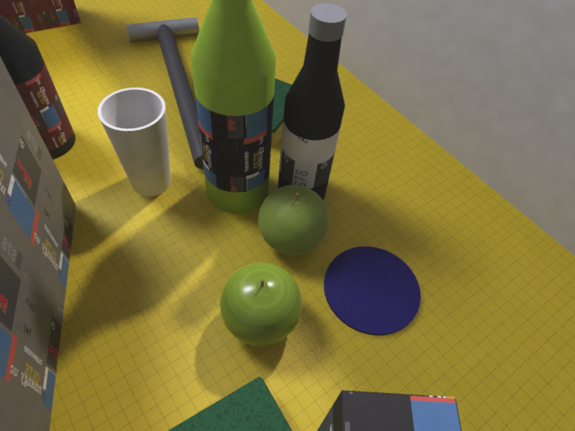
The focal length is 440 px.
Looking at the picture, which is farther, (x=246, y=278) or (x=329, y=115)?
(x=329, y=115)

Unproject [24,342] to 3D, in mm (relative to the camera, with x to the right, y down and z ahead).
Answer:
(-205, 99, 347)

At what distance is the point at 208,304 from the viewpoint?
1.488 ft

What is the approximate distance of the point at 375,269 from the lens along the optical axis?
48.8 cm

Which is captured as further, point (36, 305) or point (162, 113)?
point (162, 113)

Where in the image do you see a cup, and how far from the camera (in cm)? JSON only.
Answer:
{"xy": [140, 143], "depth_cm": 45.1}

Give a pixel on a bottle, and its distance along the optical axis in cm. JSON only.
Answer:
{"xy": [314, 105], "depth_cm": 41.5}

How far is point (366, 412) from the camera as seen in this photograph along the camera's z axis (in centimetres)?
21.1

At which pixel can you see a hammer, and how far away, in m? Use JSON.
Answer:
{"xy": [175, 71], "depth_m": 0.634}

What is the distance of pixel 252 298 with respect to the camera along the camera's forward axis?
386mm

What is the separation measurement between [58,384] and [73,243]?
0.152 meters

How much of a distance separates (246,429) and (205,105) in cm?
28.1

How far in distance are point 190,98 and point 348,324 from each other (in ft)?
1.202

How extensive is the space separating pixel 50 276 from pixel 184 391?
16.4 centimetres

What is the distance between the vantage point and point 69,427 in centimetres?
37.9

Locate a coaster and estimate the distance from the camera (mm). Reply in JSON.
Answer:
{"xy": [371, 290], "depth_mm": 472}

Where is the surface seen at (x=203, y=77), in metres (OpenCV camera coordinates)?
(-0.072, -0.118, 0.381)

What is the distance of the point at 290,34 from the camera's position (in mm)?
757

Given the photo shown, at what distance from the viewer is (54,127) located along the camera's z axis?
52.6cm

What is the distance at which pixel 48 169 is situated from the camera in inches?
17.23

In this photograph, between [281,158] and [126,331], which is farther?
[281,158]
